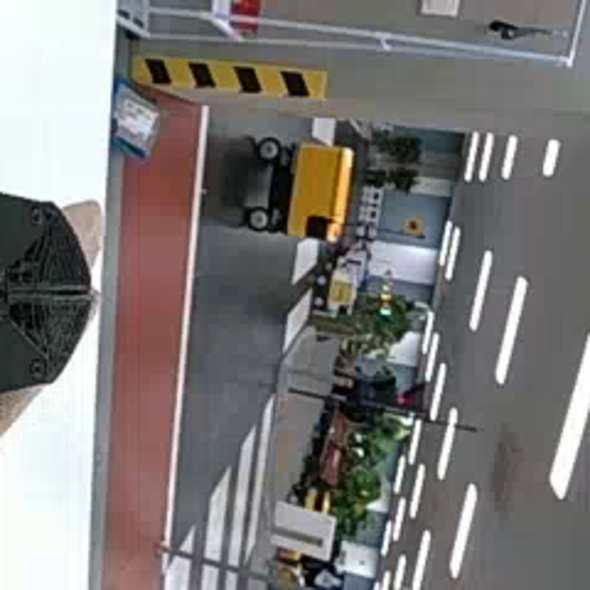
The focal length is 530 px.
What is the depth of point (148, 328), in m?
2.75
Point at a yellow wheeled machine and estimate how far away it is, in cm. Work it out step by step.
Position in the image: (306, 212)
Edge pixels: (293, 233), (307, 144)
Apparent span = √((307 − 293)² + (233 − 144)²) = 90 px
True span ≈ 69.5 cm
Depth = focal length × true span / apparent span = 530 × 69.5 / 90 = 409.3 cm
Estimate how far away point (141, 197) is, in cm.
243.3
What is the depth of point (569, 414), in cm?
407.3
